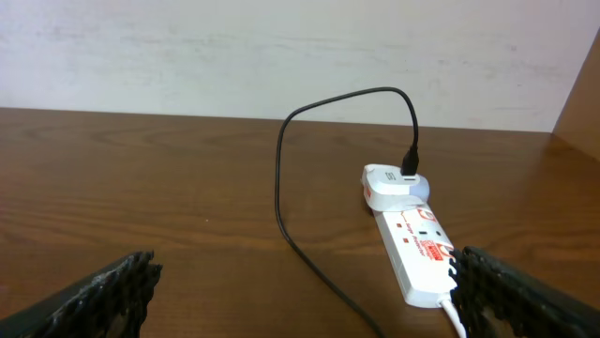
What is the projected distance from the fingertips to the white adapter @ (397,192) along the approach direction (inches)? 8.8 inches
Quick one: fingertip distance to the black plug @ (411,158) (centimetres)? 29.0 centimetres
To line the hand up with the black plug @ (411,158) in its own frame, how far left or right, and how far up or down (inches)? 5.1 inches to the right; 2.5 inches down
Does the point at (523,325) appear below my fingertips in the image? yes
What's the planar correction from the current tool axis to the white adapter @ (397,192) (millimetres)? 109 millimetres to the right; 94 millimetres down
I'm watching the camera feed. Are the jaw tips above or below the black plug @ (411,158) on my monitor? below
